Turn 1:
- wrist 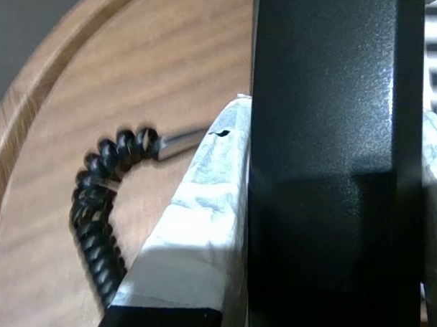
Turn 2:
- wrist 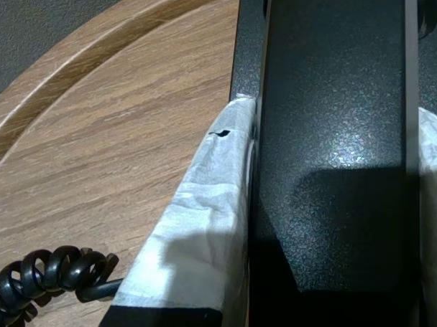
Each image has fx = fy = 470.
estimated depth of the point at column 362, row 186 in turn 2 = 8.9 cm
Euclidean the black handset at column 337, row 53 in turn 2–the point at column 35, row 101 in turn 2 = 16.1 cm
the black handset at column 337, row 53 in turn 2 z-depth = 9.8 cm
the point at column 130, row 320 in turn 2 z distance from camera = 6.6 cm
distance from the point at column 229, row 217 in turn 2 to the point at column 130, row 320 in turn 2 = 2.3 cm
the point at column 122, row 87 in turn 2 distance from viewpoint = 22.8 cm
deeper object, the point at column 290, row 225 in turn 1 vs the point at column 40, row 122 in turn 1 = The point at column 40, row 122 in turn 1
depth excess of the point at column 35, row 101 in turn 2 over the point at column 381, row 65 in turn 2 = 12.6 cm
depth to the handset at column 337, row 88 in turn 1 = 8.7 cm
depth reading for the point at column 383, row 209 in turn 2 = 8.6 cm
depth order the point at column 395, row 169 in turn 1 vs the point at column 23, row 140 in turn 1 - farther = The point at column 23, row 140 in turn 1
